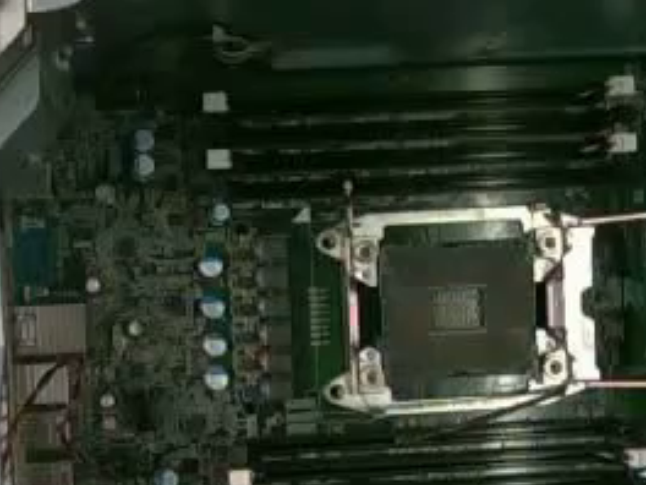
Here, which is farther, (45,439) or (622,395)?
(622,395)

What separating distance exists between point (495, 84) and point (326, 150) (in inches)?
2.66

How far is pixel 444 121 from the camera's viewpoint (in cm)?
37.4

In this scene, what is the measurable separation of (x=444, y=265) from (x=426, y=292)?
0.039ft

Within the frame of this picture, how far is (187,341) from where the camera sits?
0.354 m

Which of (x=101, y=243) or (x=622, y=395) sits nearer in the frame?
(x=101, y=243)

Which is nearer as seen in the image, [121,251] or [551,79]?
[121,251]

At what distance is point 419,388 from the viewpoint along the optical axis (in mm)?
365

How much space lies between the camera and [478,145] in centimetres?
37.5

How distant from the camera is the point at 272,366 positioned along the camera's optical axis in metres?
0.356

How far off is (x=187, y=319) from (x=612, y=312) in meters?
0.161

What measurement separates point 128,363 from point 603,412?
0.180 meters

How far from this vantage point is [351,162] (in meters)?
0.367

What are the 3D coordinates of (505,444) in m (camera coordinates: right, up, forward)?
(0.068, -0.076, 0.368)

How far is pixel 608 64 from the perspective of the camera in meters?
0.383

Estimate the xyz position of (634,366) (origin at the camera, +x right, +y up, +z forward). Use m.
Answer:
(0.117, -0.048, 0.380)

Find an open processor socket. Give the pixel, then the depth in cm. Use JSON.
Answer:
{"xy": [463, 307], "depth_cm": 37.0}

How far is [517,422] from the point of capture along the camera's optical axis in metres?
0.370
